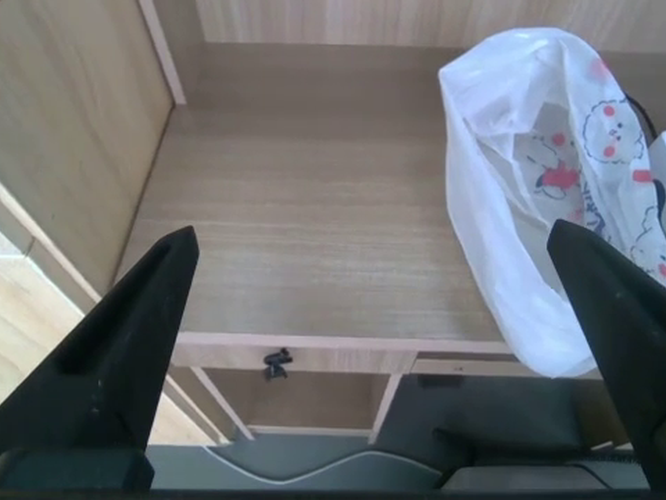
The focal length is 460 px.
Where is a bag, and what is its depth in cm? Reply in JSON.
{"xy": [545, 145], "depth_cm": 53.9}
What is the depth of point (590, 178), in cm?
47.8
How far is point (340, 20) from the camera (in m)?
0.62
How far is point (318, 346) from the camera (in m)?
0.44
